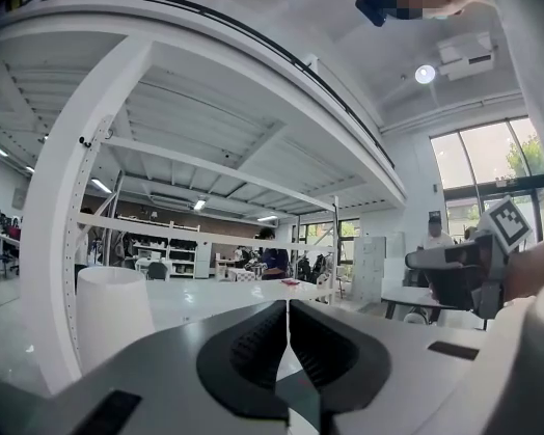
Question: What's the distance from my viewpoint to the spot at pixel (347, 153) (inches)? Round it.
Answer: About 72 in.

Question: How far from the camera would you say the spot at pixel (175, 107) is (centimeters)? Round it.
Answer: About 155 cm.

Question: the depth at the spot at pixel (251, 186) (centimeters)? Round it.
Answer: About 118 cm.

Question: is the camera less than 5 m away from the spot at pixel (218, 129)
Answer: Yes.

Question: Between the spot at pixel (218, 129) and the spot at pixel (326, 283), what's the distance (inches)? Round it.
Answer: About 92 in.

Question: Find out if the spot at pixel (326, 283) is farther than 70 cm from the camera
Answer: Yes.

